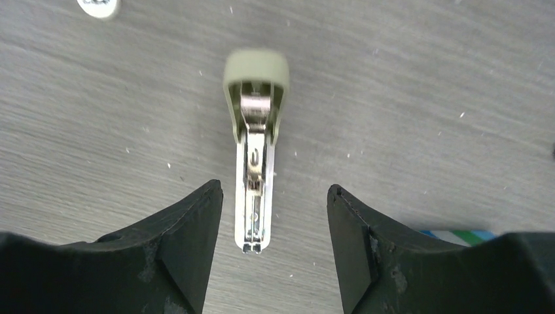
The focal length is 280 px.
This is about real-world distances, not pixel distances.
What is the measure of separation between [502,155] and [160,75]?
0.299 metres

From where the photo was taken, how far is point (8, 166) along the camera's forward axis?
22.3 cm

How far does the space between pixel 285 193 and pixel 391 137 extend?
10.1 centimetres

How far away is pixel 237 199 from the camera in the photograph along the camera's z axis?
0.235m

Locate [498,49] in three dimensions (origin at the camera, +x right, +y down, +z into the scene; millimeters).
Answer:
(182, -90, 232)

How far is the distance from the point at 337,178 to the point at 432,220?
0.324 feet

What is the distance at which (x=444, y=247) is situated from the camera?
0.065m

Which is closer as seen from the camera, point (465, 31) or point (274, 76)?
point (274, 76)

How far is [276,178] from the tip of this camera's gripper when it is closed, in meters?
0.090

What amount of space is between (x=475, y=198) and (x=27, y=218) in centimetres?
38.7

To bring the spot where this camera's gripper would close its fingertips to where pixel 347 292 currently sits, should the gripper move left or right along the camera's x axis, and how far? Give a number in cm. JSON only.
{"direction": "right", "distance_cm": 2.8}

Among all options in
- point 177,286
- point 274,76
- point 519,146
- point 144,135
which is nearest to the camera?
point 177,286

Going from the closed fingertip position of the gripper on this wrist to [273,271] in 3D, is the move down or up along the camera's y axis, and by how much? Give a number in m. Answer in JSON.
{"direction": "down", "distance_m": 0.085}

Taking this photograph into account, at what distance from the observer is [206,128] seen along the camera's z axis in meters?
0.228

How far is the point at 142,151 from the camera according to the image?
228mm

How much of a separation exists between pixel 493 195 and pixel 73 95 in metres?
0.366

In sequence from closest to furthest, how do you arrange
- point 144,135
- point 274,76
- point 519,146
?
point 274,76 < point 144,135 < point 519,146

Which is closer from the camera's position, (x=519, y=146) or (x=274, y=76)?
(x=274, y=76)

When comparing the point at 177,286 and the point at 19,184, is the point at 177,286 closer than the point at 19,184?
Yes

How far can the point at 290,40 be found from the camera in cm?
22.1

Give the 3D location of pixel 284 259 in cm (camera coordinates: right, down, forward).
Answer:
(0.5, 9.1, 25.3)

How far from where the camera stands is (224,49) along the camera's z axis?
0.718 feet

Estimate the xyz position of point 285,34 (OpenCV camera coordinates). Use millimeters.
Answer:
(5, -96, 220)

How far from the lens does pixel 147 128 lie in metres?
0.225

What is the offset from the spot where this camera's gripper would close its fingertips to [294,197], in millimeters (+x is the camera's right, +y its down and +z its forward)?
(16, 17, 94)

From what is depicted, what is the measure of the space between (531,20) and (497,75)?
49 millimetres

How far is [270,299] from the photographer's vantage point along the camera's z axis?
0.851ft
